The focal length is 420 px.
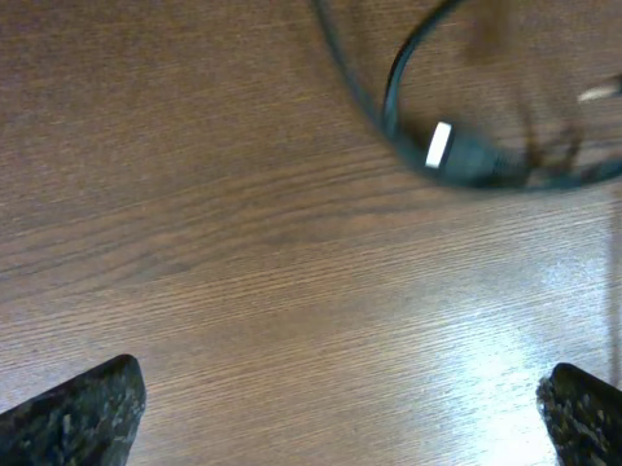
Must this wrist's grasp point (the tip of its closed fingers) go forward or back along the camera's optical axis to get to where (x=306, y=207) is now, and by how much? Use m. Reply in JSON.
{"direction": "forward", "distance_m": 0.124}

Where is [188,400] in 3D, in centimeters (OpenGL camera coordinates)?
(-6.5, -8.9, -23.0)

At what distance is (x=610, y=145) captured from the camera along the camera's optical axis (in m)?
0.229

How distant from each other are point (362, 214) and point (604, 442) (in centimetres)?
16.1

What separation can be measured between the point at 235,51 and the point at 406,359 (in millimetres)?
187

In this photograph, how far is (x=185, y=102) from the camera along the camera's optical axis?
0.205 meters

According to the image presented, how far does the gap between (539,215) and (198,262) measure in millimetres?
191

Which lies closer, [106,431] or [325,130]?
[106,431]

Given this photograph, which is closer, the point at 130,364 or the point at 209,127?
the point at 130,364

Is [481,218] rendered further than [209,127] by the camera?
Yes

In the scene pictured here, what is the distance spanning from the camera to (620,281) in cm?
24.6

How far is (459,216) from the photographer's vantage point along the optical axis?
0.228m

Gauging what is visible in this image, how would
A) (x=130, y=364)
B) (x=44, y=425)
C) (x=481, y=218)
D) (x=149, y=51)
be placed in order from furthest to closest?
(x=481, y=218) > (x=149, y=51) > (x=130, y=364) > (x=44, y=425)

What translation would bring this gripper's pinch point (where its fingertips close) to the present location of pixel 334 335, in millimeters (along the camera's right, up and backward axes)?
(5, -23, -138)

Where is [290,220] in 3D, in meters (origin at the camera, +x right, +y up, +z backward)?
(-0.010, 0.006, -0.219)

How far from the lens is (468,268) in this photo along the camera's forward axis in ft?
0.767

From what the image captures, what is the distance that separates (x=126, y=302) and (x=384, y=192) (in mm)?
142

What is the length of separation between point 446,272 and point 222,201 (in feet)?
0.419

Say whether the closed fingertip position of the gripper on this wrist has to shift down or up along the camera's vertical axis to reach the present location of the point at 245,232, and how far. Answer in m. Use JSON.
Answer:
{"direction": "up", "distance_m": 0.034}

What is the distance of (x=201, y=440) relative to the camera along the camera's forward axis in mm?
235

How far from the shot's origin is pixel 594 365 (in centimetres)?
25.4

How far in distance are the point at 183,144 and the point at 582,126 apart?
0.714ft

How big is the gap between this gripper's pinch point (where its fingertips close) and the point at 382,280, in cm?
13.9

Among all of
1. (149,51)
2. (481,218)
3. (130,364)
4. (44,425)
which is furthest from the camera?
(481,218)

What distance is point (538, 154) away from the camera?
0.226 m

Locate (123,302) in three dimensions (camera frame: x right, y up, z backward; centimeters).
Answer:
(-9.2, -3.4, -21.8)

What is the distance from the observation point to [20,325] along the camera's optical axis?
8.48 inches
